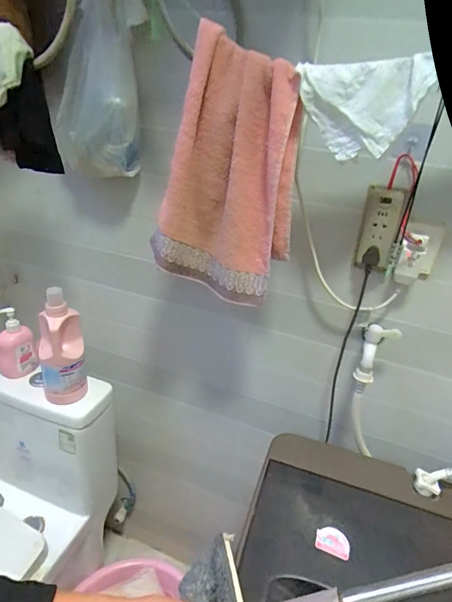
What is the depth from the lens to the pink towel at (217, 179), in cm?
61.9
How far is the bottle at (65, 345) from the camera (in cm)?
86.5
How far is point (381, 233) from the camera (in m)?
0.682
